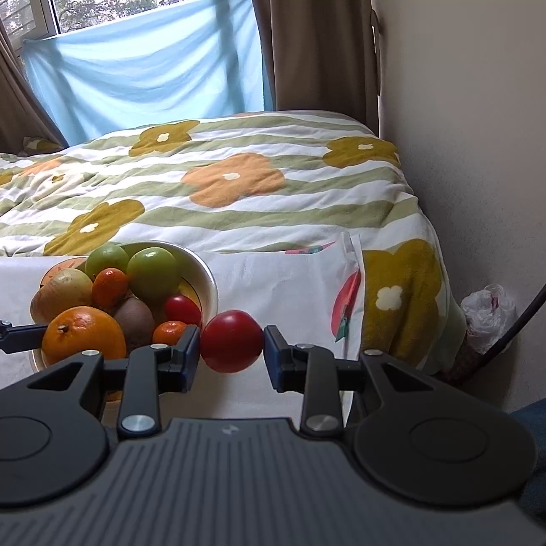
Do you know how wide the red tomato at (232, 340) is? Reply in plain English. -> The width of the red tomato at (232, 340) is 2.9 cm.
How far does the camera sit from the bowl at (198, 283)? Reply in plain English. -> Seen from the camera, the bowl at (198, 283) lies at a depth of 31.0 cm.
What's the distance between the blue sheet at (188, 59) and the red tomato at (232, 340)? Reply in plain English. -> The blue sheet at (188, 59) and the red tomato at (232, 340) are 156.1 cm apart.
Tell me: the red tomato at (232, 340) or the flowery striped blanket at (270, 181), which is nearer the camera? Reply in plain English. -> Comparing how far the red tomato at (232, 340) and the flowery striped blanket at (270, 181) are from the camera, the nearer is the red tomato.
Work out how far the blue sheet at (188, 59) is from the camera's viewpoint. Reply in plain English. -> Measured from the camera, the blue sheet at (188, 59) is 130.8 cm away.
